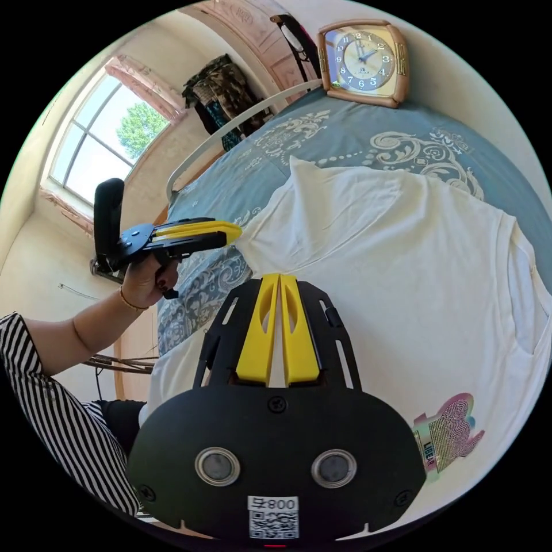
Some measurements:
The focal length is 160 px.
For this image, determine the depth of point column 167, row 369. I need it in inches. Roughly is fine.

11 in

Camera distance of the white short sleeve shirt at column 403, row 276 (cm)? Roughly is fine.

14 cm

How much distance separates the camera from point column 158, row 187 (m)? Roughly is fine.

2.04 m

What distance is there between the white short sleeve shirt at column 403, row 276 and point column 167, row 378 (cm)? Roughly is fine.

45 cm

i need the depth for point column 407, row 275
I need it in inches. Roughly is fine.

6 in

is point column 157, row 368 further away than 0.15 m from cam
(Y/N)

Y

